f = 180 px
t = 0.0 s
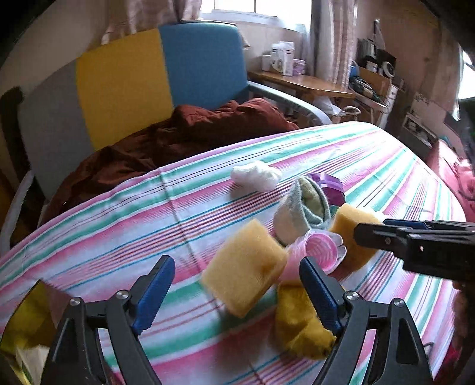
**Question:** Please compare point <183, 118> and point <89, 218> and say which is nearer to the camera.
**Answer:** point <89, 218>

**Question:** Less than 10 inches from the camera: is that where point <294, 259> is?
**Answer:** yes

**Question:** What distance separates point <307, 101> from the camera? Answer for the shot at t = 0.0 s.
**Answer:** 28.3 inches

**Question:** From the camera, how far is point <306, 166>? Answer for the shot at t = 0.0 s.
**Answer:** 11.5 inches

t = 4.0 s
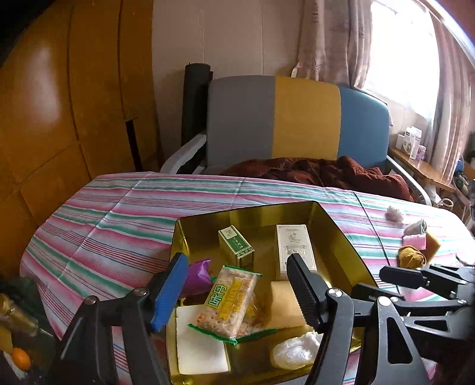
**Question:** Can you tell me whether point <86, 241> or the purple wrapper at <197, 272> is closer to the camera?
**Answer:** the purple wrapper at <197, 272>

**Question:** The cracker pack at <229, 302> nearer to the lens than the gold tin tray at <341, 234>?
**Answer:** yes

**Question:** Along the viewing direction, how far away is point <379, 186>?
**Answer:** 21.5 inches

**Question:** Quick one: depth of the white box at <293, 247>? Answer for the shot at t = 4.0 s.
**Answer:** 9.9 inches

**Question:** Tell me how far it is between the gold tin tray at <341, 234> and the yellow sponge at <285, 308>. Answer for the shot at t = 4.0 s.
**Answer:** 6.5 inches

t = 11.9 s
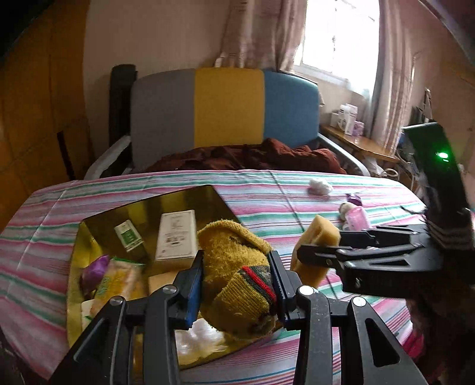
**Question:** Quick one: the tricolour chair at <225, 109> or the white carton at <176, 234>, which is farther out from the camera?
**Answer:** the tricolour chair

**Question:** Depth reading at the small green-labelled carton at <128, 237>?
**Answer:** 10.2 inches

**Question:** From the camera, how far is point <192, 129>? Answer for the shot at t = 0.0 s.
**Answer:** 18.5 inches

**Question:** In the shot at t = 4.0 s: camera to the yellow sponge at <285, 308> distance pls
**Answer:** 7.3 inches

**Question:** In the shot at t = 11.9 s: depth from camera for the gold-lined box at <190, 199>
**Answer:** 13.7 inches

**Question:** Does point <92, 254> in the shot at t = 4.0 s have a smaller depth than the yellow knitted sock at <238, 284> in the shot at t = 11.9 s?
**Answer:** no

